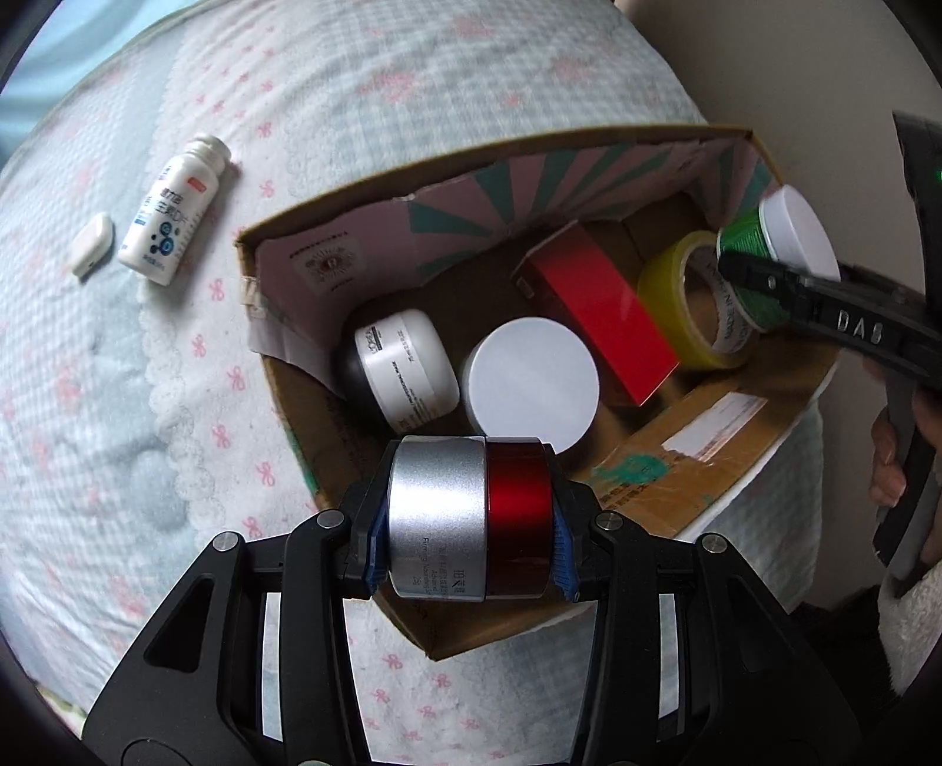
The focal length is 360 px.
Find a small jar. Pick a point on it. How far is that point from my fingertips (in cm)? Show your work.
Where the fingertips would meet: at (471, 456), depth: about 13.1 cm
Small jar: at (394, 373), depth: about 15.1 cm
Ahead = object depth - fingertip depth = 15.1 - 13.1 = 2.0 cm
Right of the fingertips: about -3.2 cm
Down from the fingertips: about -3.0 cm
Distance = sqrt(ahead^2 + right^2 + down^2) = sqrt(2.0^2 + (-3.2)^2 + (-3.0)^2) = 4.8 cm
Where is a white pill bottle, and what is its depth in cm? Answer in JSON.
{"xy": [188, 190], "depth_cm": 16.3}
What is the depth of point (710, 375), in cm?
21.7
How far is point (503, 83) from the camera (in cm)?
23.9
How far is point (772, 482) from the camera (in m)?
0.23
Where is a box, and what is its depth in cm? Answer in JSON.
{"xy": [567, 275], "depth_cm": 18.5}
